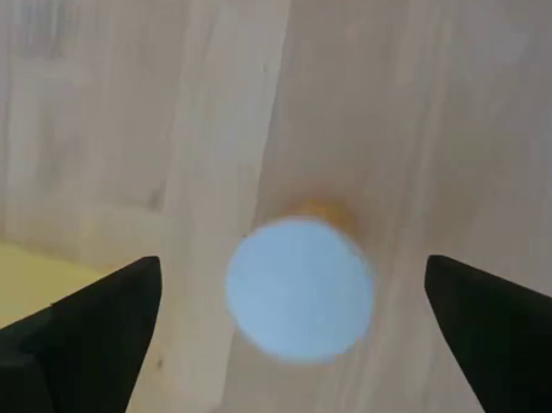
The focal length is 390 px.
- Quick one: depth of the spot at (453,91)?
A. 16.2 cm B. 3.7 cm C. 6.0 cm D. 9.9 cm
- A
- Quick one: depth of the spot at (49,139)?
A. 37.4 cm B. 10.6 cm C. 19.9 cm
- C
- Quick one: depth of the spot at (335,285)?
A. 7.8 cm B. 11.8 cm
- B
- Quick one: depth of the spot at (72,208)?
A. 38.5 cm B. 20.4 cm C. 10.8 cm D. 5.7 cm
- B
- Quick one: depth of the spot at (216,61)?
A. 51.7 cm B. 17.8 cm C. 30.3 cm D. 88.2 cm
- B
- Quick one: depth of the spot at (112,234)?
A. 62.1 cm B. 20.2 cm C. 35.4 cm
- B
